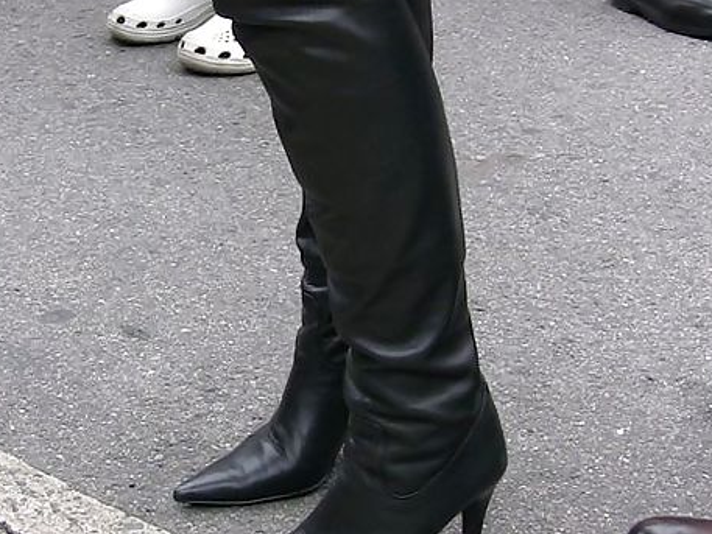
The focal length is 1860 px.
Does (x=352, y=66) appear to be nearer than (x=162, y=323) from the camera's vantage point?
Yes

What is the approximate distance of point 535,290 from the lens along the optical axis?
294 centimetres

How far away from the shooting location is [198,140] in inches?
140

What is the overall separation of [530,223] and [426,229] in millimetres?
1305

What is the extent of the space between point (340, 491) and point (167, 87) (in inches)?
77.5

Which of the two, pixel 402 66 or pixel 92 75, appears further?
pixel 92 75

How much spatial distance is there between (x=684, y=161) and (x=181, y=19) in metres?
1.23

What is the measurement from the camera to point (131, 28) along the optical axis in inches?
160

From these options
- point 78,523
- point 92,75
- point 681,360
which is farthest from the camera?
point 92,75

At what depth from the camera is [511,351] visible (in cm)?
274

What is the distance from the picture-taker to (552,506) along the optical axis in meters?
2.33

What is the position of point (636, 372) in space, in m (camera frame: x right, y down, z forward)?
(0.40, 0.15, 2.67)

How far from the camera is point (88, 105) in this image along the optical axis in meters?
3.75

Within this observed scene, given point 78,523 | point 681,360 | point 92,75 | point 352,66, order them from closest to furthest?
point 352,66 → point 78,523 → point 681,360 → point 92,75

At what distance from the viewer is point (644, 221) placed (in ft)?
10.4

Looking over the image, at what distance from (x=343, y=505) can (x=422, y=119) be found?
16.9 inches

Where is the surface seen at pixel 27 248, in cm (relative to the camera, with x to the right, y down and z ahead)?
(-55, -3, 310)

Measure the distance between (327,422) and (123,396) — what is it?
466 mm

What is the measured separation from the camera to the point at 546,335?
2.79 meters

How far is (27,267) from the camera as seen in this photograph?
3034mm

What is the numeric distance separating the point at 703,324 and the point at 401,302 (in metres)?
1.03

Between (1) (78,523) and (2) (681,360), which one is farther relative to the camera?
(2) (681,360)

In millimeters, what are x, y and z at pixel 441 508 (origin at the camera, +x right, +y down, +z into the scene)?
(92, 259, 2007)
